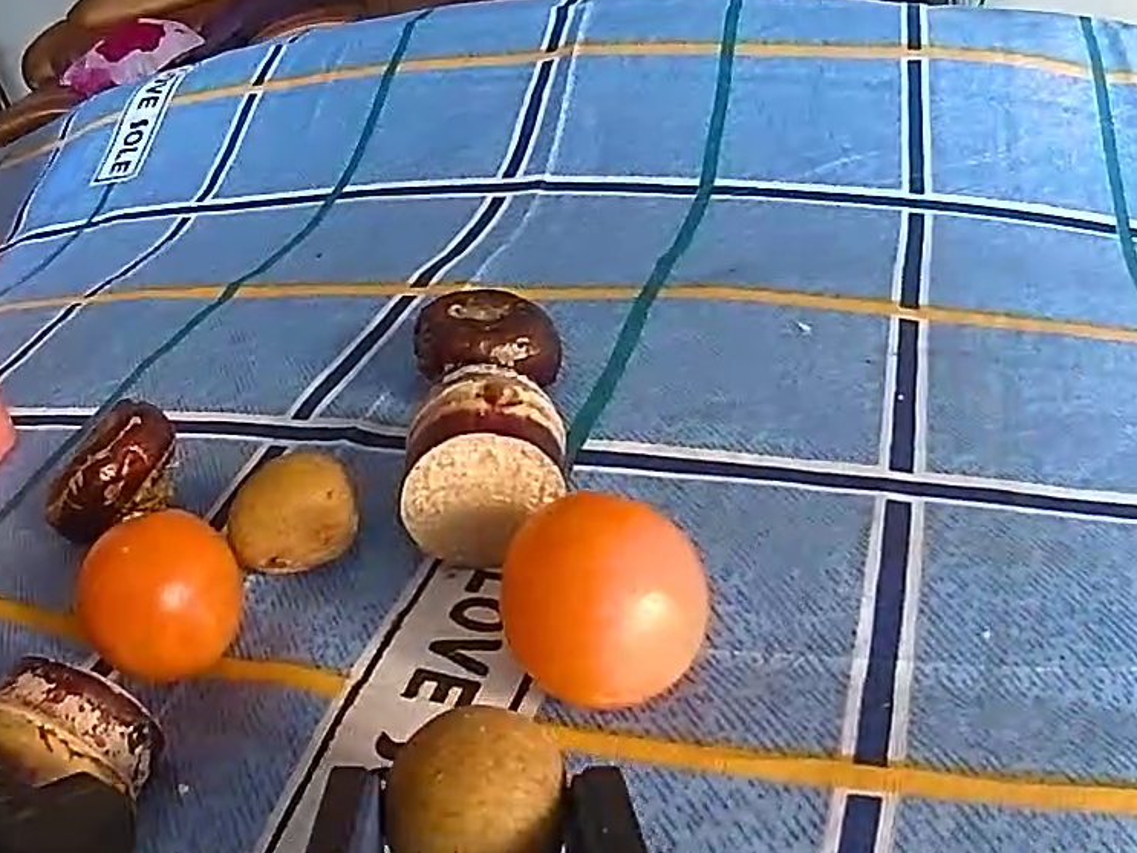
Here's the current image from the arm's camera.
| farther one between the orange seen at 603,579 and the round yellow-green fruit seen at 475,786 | orange |
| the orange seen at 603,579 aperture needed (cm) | 3.4 |
